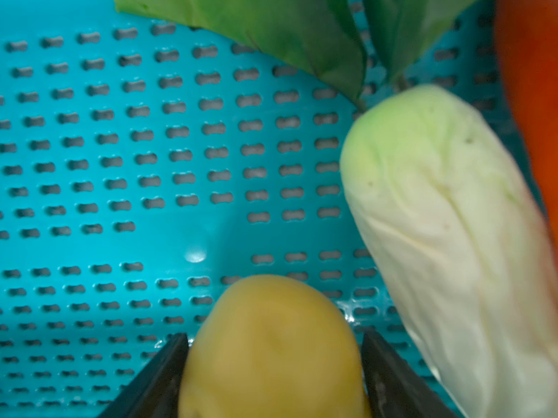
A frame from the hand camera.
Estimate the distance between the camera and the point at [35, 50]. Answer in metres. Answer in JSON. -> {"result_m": 0.096}
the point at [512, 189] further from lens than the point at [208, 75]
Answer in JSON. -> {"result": false}
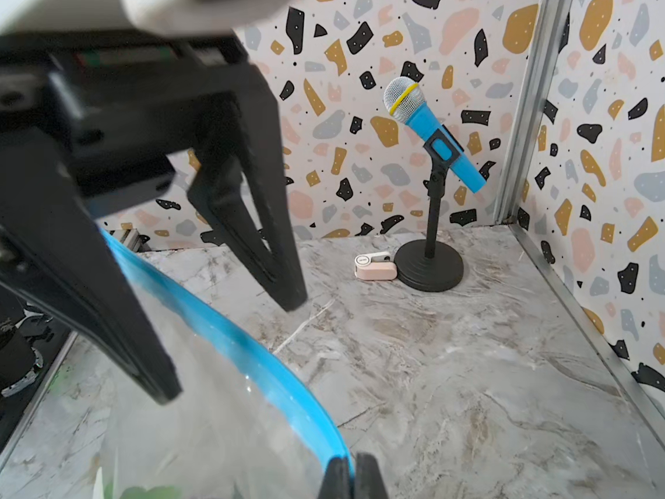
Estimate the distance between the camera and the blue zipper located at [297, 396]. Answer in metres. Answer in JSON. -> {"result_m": 0.112}
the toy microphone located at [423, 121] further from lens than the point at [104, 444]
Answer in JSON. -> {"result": true}
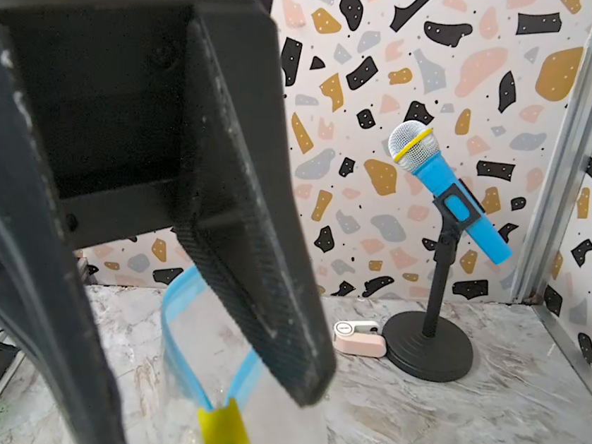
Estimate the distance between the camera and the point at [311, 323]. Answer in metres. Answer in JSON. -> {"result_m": 0.086}
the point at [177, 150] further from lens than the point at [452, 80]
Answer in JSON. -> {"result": false}
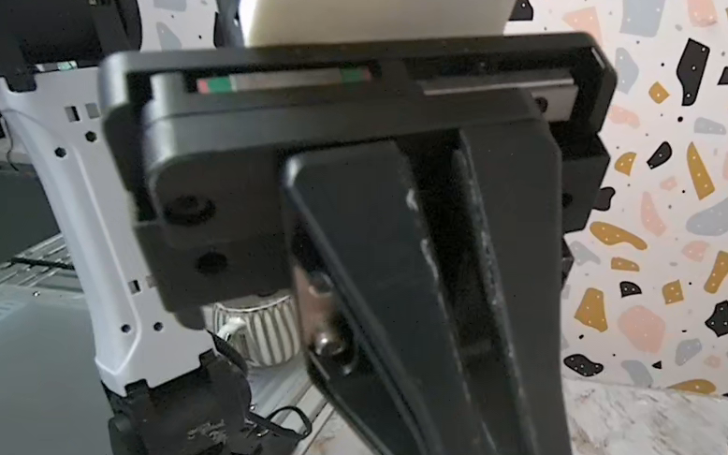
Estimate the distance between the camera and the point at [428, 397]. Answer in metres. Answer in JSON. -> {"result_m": 0.106}
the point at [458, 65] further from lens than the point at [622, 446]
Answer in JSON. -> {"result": false}
